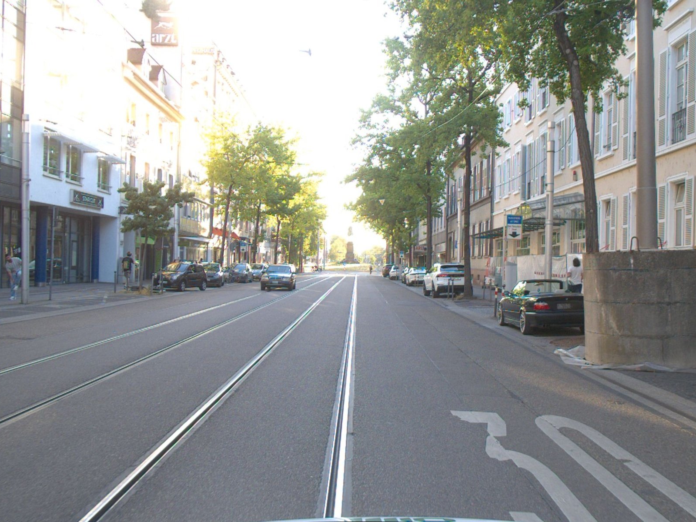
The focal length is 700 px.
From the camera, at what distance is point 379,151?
1904 inches

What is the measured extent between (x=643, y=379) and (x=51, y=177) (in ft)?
92.0

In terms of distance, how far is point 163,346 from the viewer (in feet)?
40.2

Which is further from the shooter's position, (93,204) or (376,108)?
(376,108)

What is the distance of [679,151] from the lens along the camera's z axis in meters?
20.3

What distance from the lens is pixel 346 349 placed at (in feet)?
40.6

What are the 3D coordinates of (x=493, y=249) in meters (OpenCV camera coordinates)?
(9.96, -0.75, 47.87)

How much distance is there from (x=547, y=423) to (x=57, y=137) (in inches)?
1132

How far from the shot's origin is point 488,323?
1948 cm

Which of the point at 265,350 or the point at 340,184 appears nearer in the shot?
the point at 265,350

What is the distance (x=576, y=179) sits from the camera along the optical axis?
1181 inches

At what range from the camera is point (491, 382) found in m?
9.31

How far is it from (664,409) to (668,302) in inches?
146

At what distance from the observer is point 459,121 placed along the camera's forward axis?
29766mm

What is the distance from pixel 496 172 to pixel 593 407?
133ft

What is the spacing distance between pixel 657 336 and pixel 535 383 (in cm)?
307

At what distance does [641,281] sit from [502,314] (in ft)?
28.4

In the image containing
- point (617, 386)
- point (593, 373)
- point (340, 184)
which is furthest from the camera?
point (340, 184)

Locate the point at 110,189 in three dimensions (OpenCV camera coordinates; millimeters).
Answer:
(-13097, -3778, 39079)

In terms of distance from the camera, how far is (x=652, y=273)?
1117 cm

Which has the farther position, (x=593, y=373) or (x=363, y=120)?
(x=363, y=120)

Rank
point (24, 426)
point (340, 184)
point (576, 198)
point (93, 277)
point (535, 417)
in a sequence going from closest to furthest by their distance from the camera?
point (24, 426)
point (535, 417)
point (576, 198)
point (93, 277)
point (340, 184)

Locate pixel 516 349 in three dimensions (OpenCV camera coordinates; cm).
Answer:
(321, 160, 1331)
